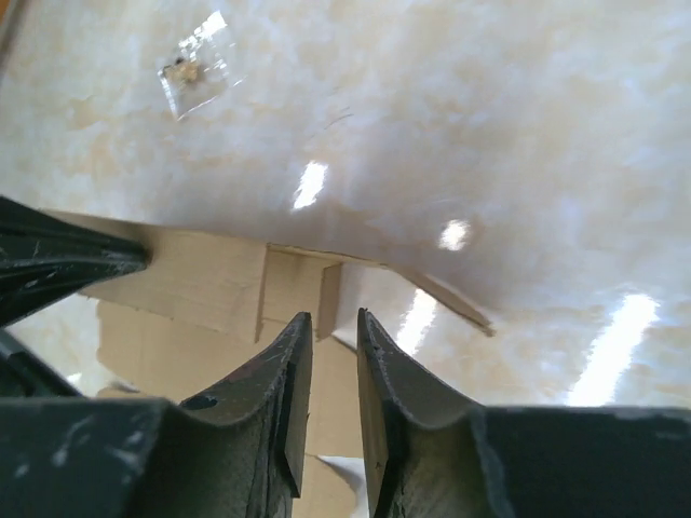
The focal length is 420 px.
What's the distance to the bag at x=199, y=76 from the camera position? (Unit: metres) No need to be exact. Around 0.32 metres
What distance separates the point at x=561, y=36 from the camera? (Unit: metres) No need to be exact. Around 0.22 metres
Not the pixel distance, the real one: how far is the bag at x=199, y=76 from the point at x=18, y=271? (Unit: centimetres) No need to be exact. Around 20 centimetres
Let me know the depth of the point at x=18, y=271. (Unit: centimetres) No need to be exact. Around 19 centimetres
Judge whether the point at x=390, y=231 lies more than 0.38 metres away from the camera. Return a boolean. False
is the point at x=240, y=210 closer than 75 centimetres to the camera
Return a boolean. True
